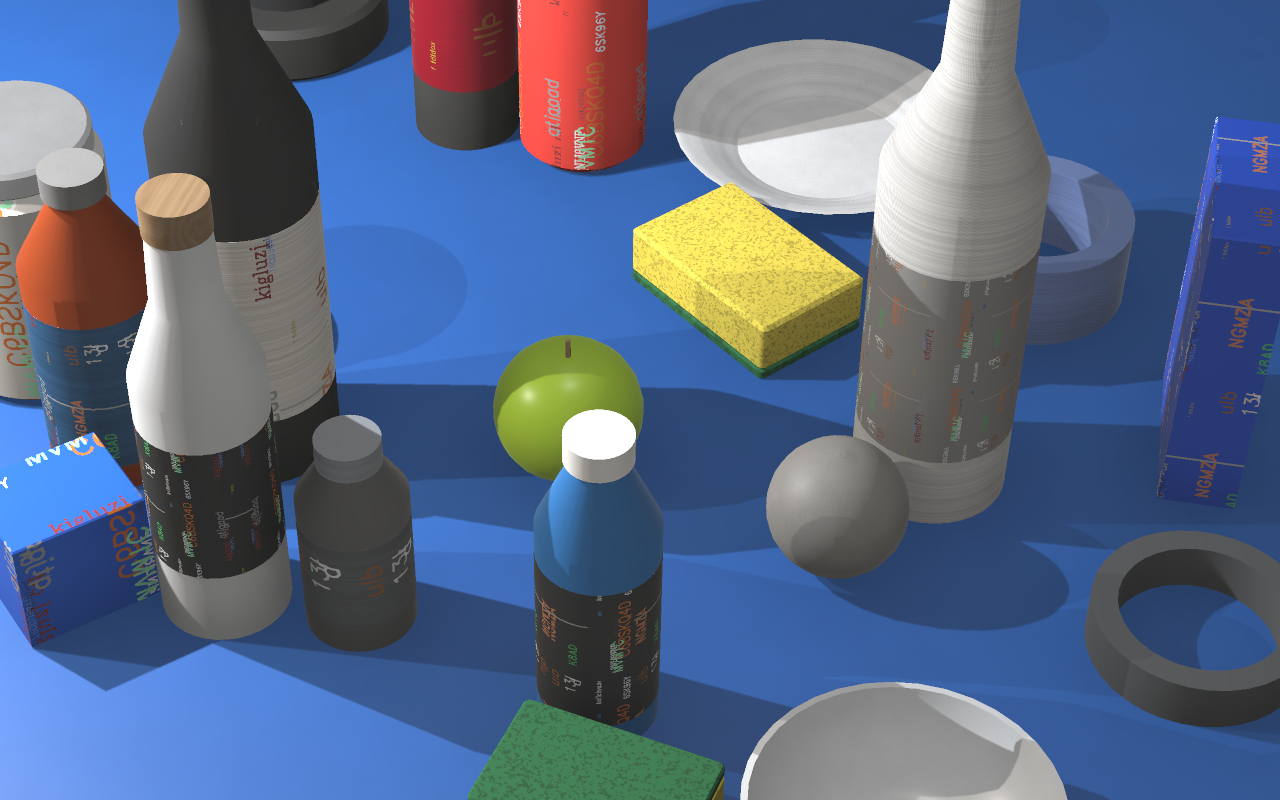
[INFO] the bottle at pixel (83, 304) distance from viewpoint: 113 cm.
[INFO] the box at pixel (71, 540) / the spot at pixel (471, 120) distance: 41 cm.
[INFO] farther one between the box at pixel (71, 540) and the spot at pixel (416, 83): The spot at pixel (416, 83).
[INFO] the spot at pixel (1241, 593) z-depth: 116 cm.
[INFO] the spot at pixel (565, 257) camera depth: 135 cm.
